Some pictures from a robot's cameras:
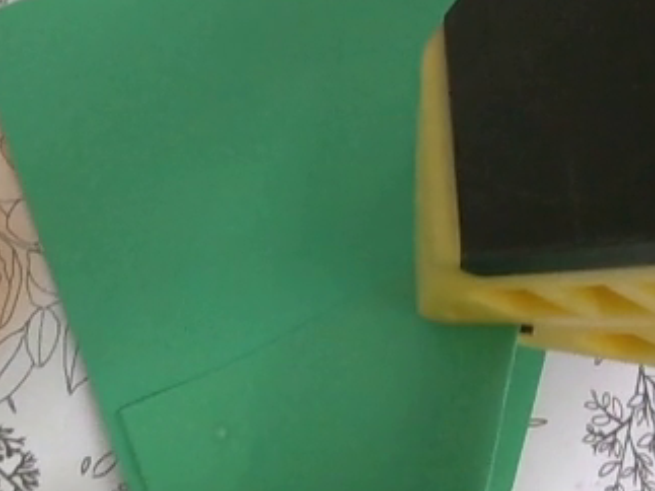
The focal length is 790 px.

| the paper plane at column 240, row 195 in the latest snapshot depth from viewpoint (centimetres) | 15.7 |
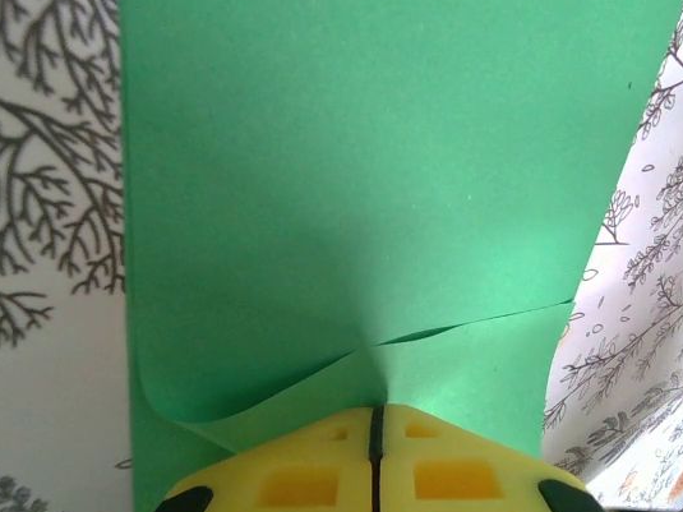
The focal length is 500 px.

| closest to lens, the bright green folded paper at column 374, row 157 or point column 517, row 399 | bright green folded paper at column 374, row 157 |
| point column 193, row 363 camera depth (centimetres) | 6.8 |
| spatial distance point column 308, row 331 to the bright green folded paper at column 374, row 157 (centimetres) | 2.8 |
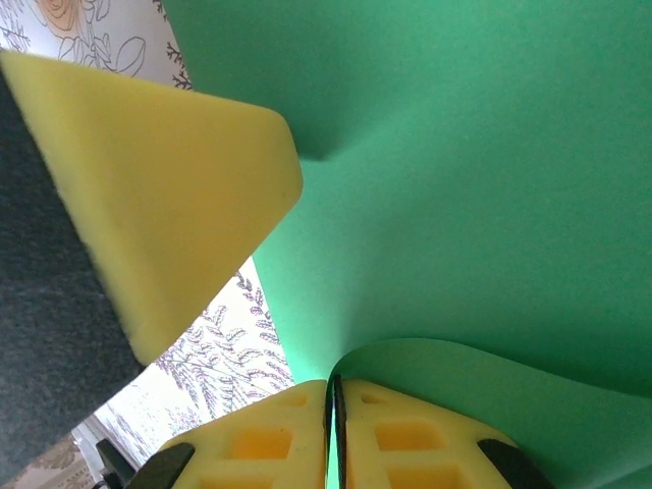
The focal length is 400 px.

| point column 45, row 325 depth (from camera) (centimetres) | 4.2 |
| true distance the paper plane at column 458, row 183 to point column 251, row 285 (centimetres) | 6.7 |
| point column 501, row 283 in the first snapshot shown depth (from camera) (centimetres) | 8.7 |
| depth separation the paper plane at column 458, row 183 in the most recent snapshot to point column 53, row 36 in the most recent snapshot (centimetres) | 7.6 |
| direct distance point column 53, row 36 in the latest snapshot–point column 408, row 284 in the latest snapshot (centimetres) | 14.9 |
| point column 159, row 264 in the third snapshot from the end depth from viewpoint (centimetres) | 15.0 |
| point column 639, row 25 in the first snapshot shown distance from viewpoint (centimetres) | 7.2 |
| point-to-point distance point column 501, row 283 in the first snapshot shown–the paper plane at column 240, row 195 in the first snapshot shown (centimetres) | 8.0 |
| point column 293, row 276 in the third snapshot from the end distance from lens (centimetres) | 14.7 |
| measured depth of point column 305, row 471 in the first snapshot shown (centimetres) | 12.8 |
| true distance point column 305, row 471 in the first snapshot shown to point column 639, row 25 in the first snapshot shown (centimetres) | 8.7 |
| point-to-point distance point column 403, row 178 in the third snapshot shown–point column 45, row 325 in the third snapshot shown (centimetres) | 5.3 |
